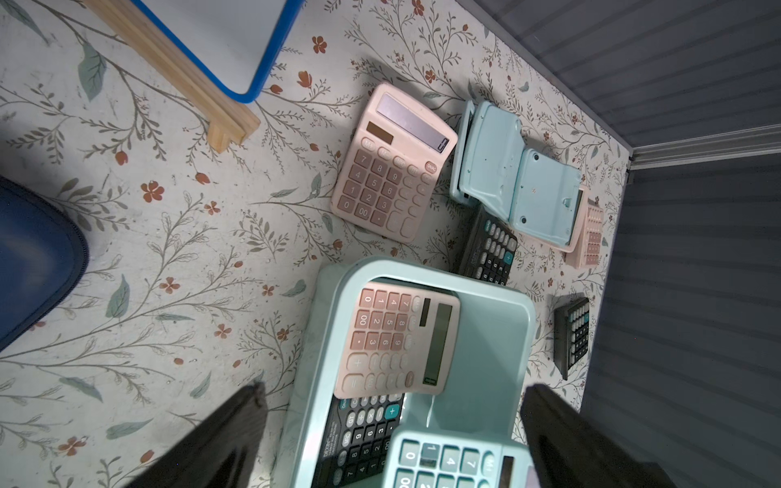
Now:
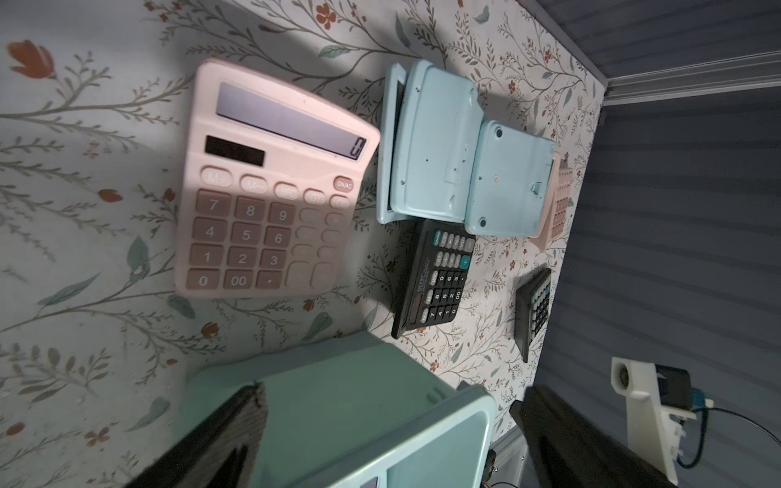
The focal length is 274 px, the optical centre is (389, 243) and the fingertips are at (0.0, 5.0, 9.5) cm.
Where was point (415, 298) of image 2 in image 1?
[468, 269]
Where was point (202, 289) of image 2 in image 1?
[344, 210]
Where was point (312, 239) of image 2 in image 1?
[407, 198]
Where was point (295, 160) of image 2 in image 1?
[407, 145]
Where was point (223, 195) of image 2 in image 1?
[369, 155]
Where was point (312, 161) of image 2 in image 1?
[416, 147]
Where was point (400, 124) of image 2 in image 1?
[469, 137]
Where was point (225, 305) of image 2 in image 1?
[349, 231]
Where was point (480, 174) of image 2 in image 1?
[521, 184]
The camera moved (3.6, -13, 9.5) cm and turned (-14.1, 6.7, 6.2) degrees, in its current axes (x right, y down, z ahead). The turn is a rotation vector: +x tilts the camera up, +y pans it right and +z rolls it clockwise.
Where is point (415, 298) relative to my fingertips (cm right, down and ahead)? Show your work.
In image 1: (468, 269)
Lens distortion: small
Corrected for the turn = (468, 269) rotated by (14.1, -6.7, -6.2) degrees = (433, 195)
Parallax in y = 195 - 298 = -103 px
Pixels from centre = 195 - 243 = -48 px
Depth = (focal length * move down - pixels from centre * move ahead) / parallax = (274 * (-13) - (-48) * 9.5) / (-103) = (-3562 - (-456)) / (-103) = -3106 / (-103) = 30.2 cm
Right of the camera ~ 2.8 cm
Down from the camera ~ 5.7 cm
From the fingertips = (right, down, depth) - fingertips = (2.8, 5.7, 30.2) - (0.0, 5.0, 9.5) = (2.8, 0.7, 20.7) cm
If I closed now, would that point be between the fingertips? no
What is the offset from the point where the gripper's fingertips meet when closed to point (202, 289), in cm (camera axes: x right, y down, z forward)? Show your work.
In image 1: (344, 210)
Lens distortion: small
Corrected for the turn = (344, 210) rotated by (14.1, -6.7, -6.2) degrees = (299, 144)
Parallax in y = 144 - 289 = -145 px
Pixels from centre = 144 - 243 = -99 px
Depth = (focal length * move down - pixels from centre * move ahead) / parallax = (274 * (-13) - (-99) * 9.5) / (-145) = (-3562 - (-940.5)) / (-145) = -2621.5 / (-145) = 18.1 cm
Right of the camera ~ -12.3 cm
Down from the camera ~ 2.8 cm
From the fingertips = (right, down, depth) - fingertips = (-12.3, 2.8, 18.1) - (0.0, 5.0, 9.5) = (-12.3, -2.2, 8.6) cm
If I closed now, would that point be between the fingertips? no
